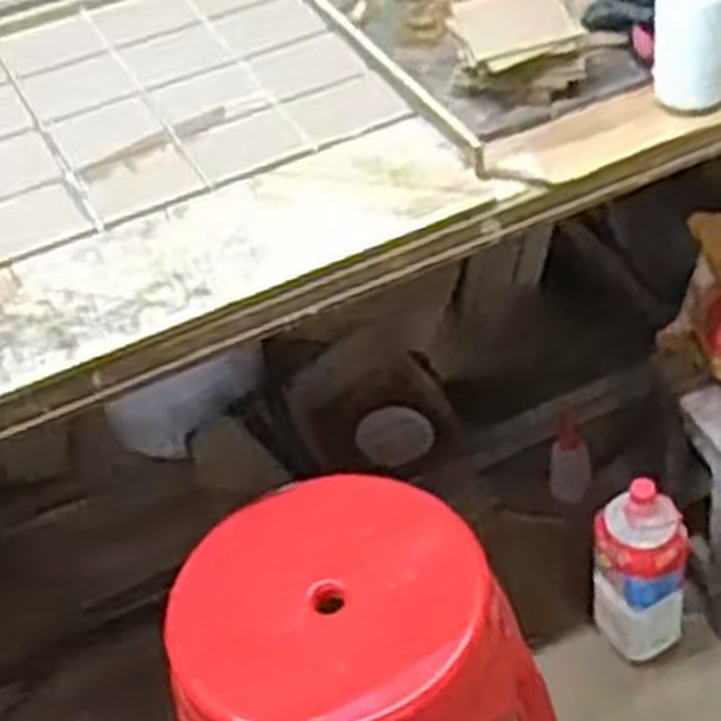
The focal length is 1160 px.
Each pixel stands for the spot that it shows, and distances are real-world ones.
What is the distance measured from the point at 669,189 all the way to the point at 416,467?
0.569m

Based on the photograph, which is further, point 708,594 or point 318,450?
point 318,450

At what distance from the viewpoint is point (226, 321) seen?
3.500 feet

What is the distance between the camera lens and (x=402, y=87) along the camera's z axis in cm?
120.0

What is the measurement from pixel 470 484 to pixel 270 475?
30.4cm

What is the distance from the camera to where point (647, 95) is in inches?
46.12

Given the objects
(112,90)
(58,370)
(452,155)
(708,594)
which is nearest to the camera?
(58,370)

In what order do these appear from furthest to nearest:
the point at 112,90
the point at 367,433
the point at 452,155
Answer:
the point at 367,433, the point at 112,90, the point at 452,155

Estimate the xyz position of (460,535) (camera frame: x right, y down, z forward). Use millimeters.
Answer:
(95, 167, 1105)

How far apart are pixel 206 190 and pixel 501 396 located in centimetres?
80.0

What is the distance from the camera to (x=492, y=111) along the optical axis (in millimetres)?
1167

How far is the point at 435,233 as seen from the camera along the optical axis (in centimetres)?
110.1

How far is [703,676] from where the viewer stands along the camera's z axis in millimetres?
1431

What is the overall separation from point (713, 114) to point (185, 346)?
1.807ft

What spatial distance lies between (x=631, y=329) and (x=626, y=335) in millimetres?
11

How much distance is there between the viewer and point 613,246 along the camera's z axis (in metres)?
1.775

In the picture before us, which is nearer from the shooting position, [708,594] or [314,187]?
[314,187]

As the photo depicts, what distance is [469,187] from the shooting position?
3.659 feet

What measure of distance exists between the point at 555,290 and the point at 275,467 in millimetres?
511

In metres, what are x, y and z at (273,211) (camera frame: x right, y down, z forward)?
(-0.077, -0.136, 1.138)

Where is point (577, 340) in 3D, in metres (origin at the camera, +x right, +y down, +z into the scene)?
(0.341, -0.033, 1.821)

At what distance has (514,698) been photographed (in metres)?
1.093

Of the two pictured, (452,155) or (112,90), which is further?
(112,90)
